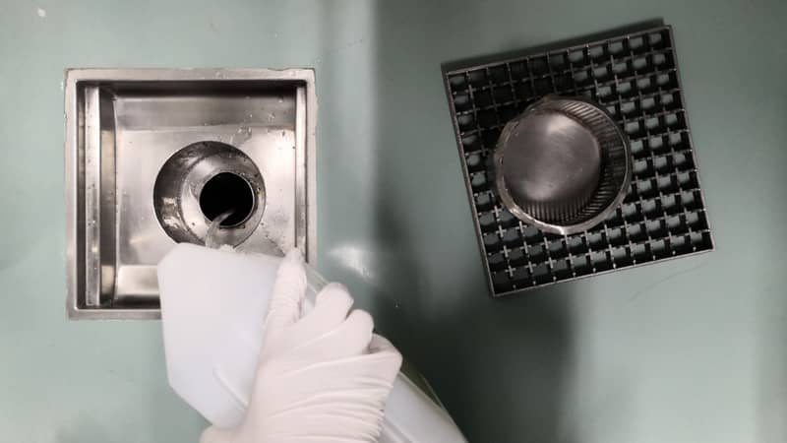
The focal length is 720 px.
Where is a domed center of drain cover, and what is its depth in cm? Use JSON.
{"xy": [551, 162], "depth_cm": 69.8}
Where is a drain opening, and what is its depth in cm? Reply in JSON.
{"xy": [227, 199], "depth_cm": 75.6}
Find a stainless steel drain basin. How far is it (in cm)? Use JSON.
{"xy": [181, 173], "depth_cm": 75.4}
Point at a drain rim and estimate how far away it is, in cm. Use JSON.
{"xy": [191, 186], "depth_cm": 75.9}
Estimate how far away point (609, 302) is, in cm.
71.5
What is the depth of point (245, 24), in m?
0.70
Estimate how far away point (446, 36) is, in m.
0.71
